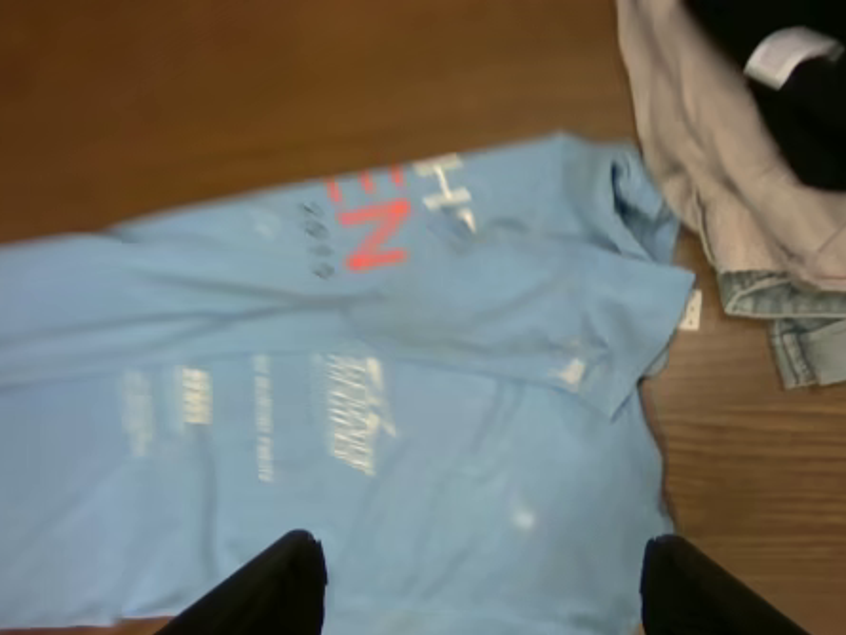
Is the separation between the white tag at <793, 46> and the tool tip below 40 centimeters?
yes
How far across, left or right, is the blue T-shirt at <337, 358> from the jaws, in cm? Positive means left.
+10.9
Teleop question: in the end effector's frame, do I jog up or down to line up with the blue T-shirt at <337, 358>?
down
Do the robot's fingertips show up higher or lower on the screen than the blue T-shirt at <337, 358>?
lower
